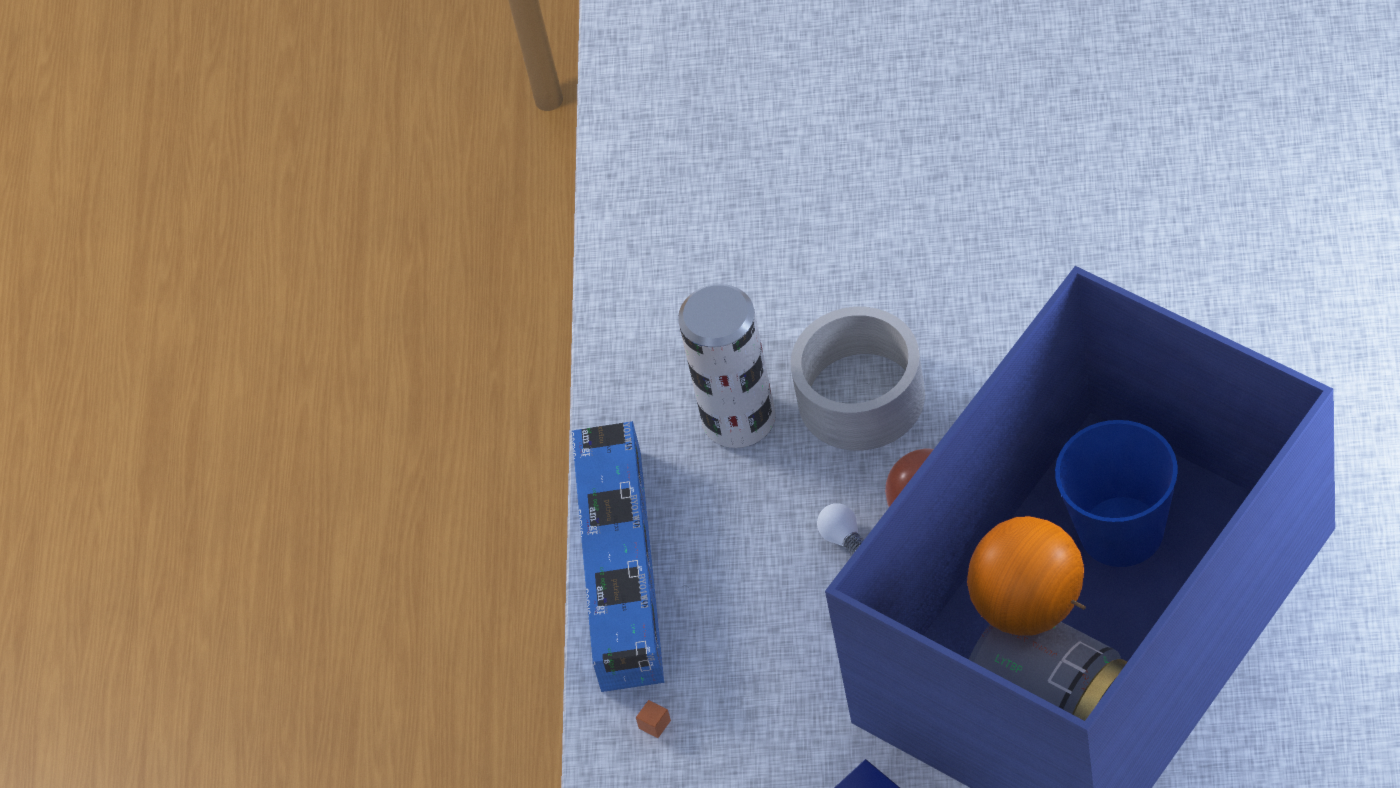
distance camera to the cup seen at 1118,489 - 2.9 metres
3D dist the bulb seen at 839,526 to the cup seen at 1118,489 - 0.2 metres
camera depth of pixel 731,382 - 2.9 metres
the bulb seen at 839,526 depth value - 2.9 metres
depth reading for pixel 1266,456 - 2.9 metres
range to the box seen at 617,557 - 2.9 metres
